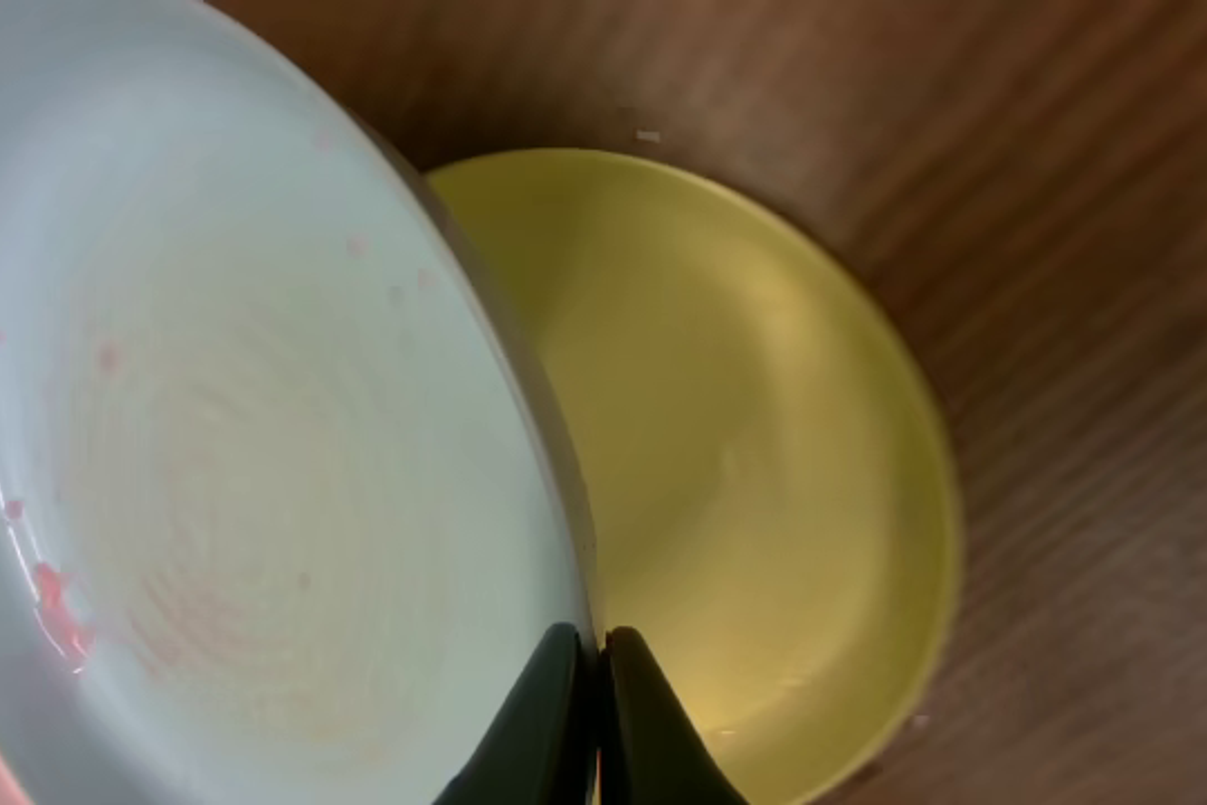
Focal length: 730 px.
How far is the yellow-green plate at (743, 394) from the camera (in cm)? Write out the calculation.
Physical size ≈ 15.0 cm
Opposite edges: (628, 156), (863, 758)
Size in pixels = √((863 − 628)² + (758 − 156)²) = 646 px
Distance from the camera = focal length × physical size ÷ size in pixels = 730 × 15.0 ÷ 646 = 17.0 cm
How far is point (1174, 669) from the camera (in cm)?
16.0
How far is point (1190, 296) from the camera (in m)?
0.14
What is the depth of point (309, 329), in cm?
10.4
